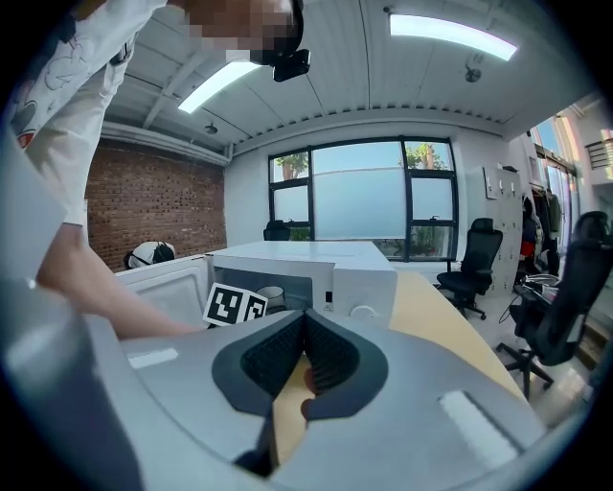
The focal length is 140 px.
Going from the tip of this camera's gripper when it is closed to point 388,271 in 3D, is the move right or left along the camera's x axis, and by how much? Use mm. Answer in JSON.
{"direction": "right", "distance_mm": 122}

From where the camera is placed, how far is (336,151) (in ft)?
6.983

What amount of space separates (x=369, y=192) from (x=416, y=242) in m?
1.092

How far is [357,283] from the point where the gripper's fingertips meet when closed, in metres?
0.126

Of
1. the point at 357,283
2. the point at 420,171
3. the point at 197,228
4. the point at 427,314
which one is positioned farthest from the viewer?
the point at 197,228

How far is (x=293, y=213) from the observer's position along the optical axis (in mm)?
2528

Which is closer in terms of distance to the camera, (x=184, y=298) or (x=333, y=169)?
(x=184, y=298)

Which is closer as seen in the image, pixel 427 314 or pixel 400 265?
pixel 427 314

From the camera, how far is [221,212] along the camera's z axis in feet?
9.305

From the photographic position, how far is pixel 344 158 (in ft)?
6.934

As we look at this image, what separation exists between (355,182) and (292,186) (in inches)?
42.48

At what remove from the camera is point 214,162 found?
7.939 ft

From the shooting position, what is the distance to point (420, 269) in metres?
1.787

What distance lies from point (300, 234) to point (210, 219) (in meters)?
1.895

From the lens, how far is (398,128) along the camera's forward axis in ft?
5.456

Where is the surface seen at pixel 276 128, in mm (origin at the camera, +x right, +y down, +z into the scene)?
(-514, -1929, 2008)

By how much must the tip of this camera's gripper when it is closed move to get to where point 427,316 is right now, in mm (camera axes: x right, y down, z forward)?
(393, 181, 248)

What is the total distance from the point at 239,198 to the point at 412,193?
3.070 m

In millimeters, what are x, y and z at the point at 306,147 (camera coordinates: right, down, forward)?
(-4, -1662, 2221)

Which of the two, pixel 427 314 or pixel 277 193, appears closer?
pixel 427 314

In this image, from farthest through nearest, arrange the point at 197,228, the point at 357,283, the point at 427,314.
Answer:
the point at 197,228 → the point at 427,314 → the point at 357,283

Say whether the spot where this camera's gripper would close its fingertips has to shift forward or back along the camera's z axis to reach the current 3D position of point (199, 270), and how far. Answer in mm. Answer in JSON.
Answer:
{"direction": "forward", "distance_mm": 201}

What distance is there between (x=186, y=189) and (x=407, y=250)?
3.950m

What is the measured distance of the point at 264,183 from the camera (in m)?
2.476

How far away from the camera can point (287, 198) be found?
8.274 ft

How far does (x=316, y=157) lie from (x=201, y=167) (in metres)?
2.226

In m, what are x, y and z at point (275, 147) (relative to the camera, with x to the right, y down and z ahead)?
(-0.572, -1.737, 2.291)
